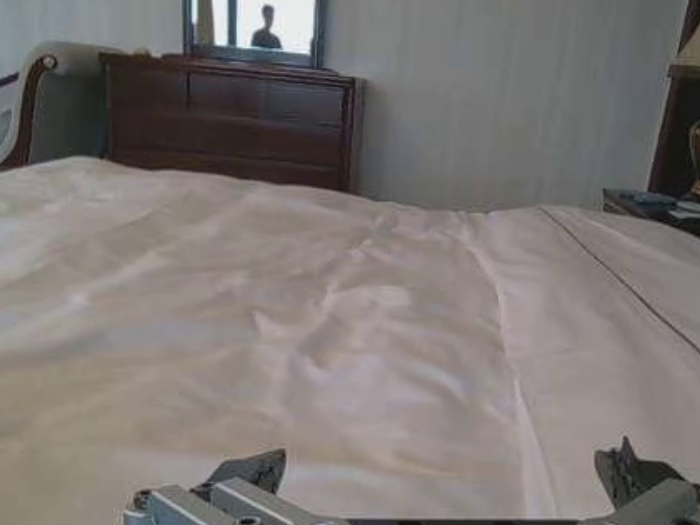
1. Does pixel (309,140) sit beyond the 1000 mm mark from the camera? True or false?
true
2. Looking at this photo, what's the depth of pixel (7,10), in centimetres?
361 cm
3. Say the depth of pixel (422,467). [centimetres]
50 cm
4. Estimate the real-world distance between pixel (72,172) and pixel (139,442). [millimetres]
1136 mm
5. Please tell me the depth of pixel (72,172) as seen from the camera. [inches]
60 in
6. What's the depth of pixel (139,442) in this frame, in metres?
0.52 m
